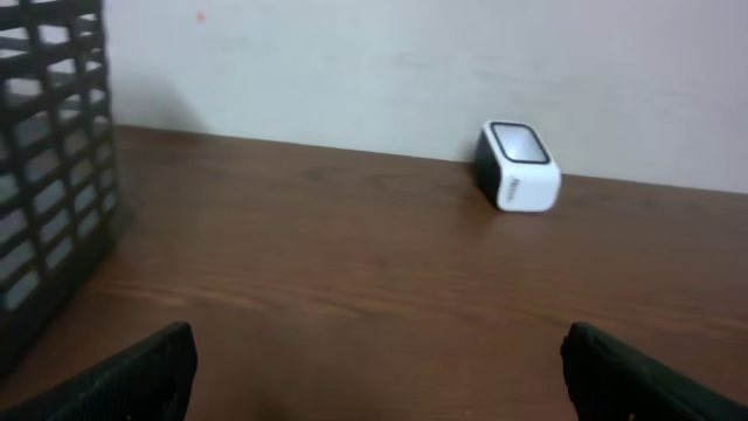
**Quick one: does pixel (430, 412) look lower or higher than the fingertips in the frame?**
lower

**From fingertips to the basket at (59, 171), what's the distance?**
26.3 cm

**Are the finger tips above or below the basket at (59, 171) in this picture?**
below

